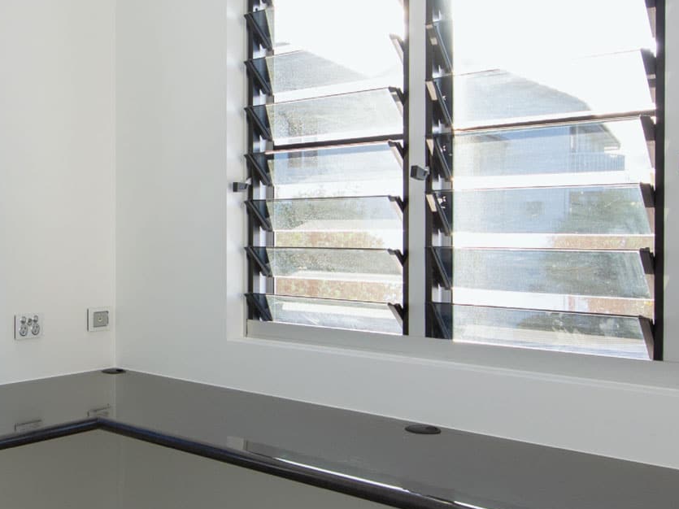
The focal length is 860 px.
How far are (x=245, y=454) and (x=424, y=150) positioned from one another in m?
1.10

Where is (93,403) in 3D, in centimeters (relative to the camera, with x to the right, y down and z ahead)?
(-86, 52, 293)

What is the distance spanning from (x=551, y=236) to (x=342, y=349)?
2.73 feet

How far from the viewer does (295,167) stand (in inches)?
124

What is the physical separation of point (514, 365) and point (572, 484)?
1.71ft

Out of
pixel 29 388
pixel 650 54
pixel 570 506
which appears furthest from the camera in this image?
pixel 29 388

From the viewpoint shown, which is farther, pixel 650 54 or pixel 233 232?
pixel 233 232

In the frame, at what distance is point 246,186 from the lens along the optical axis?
10.6 feet

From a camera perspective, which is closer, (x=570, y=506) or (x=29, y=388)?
(x=570, y=506)

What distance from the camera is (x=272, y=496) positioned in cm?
306

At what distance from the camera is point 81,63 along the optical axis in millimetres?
3448

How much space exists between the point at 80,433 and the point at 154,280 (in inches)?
29.8

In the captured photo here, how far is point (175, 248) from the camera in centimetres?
339

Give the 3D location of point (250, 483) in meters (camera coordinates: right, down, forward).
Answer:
(-0.34, 0.82, 3.12)

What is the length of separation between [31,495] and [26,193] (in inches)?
46.1

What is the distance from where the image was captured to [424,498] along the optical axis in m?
2.04

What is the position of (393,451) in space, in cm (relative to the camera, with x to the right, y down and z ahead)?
(13, 54, 243)

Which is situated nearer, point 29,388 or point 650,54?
point 650,54

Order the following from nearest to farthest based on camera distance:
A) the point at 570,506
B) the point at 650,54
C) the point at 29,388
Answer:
the point at 570,506, the point at 650,54, the point at 29,388

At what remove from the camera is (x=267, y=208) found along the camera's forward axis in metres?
3.25

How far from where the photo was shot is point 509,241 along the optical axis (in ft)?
8.66

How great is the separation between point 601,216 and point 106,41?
215 centimetres

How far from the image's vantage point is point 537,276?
2.61 m
